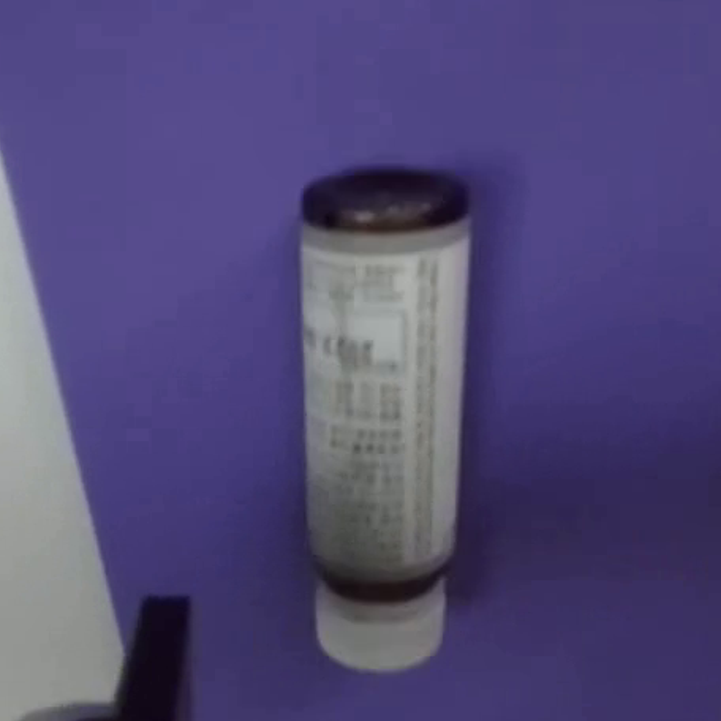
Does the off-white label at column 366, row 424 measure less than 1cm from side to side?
No
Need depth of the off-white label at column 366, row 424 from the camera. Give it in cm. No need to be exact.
17cm
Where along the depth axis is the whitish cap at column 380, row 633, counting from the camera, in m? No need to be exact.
0.19m
